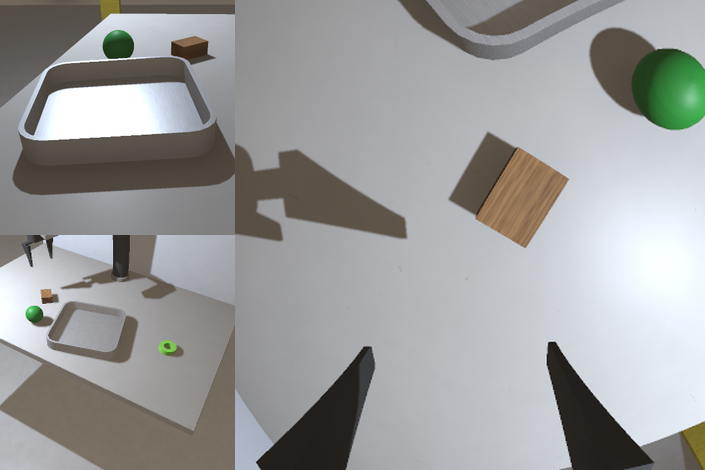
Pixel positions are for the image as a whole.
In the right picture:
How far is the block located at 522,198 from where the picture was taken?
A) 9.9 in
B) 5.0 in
A)
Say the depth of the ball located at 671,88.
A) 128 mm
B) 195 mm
B)
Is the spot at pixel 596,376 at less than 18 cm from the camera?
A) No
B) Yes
A)
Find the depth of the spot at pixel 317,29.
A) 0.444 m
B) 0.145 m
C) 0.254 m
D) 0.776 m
C)
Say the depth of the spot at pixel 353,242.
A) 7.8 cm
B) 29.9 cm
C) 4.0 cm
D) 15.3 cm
B)
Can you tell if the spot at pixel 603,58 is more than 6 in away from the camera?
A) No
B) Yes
B)
